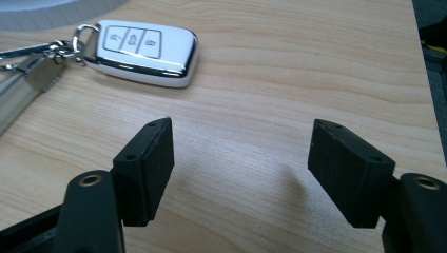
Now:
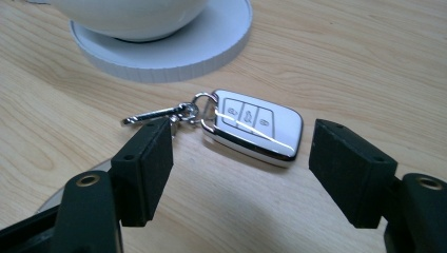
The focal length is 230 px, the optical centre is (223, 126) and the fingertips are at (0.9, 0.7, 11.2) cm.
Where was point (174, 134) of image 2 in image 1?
[59, 75]
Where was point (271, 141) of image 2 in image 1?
[158, 61]
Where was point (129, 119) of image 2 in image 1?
[7, 65]
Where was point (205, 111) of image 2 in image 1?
[89, 44]
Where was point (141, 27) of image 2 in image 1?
out of view
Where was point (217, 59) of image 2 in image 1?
out of view
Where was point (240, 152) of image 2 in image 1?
[132, 80]
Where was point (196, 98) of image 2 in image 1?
[79, 32]
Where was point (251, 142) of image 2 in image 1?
[136, 65]
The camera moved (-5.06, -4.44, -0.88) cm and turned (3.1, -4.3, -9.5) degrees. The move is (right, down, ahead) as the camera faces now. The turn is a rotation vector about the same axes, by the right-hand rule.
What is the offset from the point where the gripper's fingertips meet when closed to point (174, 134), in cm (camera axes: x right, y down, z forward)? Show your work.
Match in image 1: (59, 75)
Lens distortion: small
Without the rotation = (59, 75) rotated by (-3.1, 4.3, 9.5) degrees = (94, 67)
Shift in x = 94 − 174 = -80 px
Pixels from centre = 94 − 223 = -129 px
Depth = (focal length × move right − pixels from centre × move ahead) / shift = (230 × (-5.06) − (-129) × (-0.88)) / (-80) = (-1163.8 − 113.52) / (-80) = -1277.32 / (-80) = 16.0 cm
Right of the camera = (x − centre x) × depth / focal length = (174 − 223) × 16.0 / 230 = -3.4 cm
Down from the camera = (y − centre y) × depth / focal length = (134 − 126) × 16.0 / 230 = 0.6 cm
From the fingertips = (right, down, depth) − fingertips = (-3.4, 0.6, 16.0) − (0.9, 0.7, 11.2) = (-4.3, -0.1, 4.8) cm
Is that point where the fingertips would close? no
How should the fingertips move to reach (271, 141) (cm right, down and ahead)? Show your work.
Match in image 1: (158, 61)
Lens distortion: small
Without the rotation = (158, 61) rotated by (-3.1, 4.3, 9.5) degrees = (187, 67)
Shift in x = 187 − 271 = -84 px
Pixels from centre = 187 − 223 = -36 px
Depth = (focal length × move right − pixels from centre × move ahead) / shift = (230 × (-5.06) − (-36) × (-0.88)) / (-84) = (-1163.8 − 31.68) / (-84) = -1195.48 / (-84) = 14.2 cm
Right of the camera = (x − centre x) × depth / focal length = (271 − 223) × 14.2 / 230 = 3.0 cm
Down from the camera = (y − centre y) × depth / focal length = (141 − 126) × 14.2 / 230 = 0.9 cm
From the fingertips = (right, down, depth) − fingertips = (3.0, 0.9, 14.2) − (0.9, 0.7, 11.2) = (2.1, 0.2, 3.0) cm
Is that point where the fingertips would close? no
